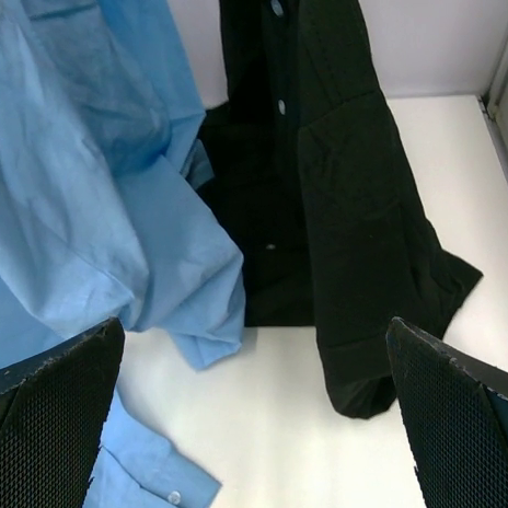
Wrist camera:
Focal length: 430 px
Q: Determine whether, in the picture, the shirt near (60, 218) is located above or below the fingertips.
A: above
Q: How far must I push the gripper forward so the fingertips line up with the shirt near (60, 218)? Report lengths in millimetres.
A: ~129 millimetres
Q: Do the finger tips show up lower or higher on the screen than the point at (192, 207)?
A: lower
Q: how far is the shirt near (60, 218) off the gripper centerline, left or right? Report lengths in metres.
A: 0.132 metres left
